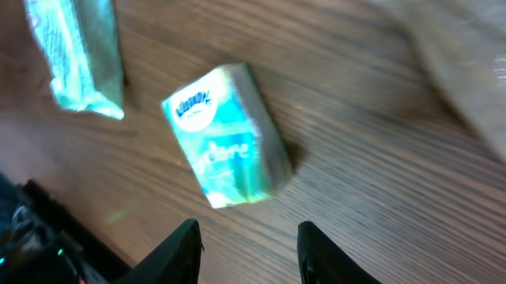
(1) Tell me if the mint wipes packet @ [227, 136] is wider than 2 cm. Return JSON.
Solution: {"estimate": true}
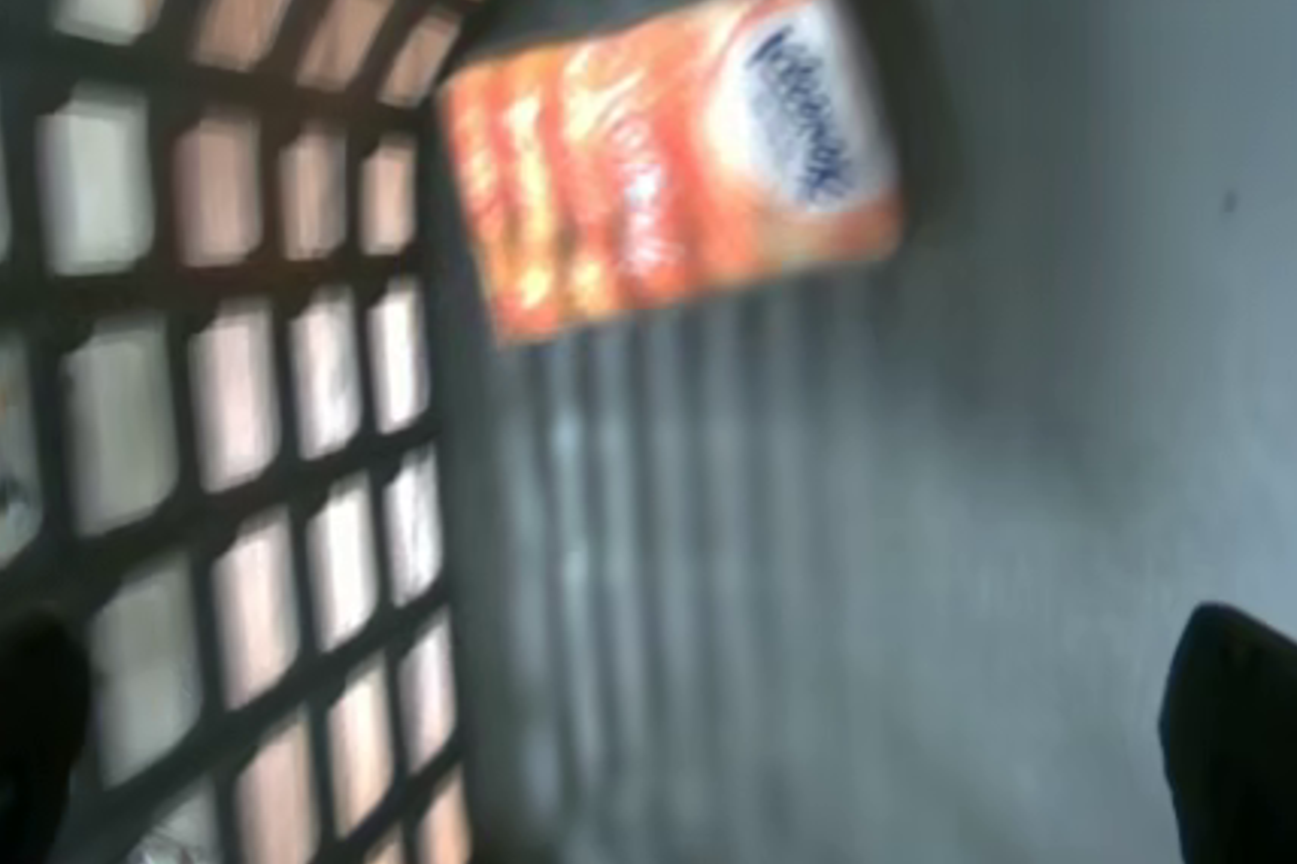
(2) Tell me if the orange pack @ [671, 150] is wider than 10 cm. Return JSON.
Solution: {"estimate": false}
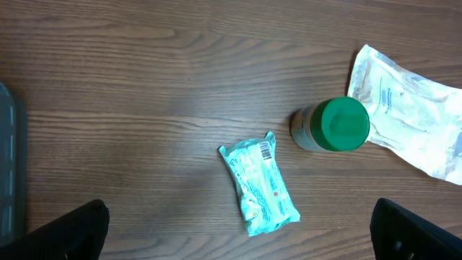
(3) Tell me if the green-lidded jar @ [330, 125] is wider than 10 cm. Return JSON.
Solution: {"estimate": false}
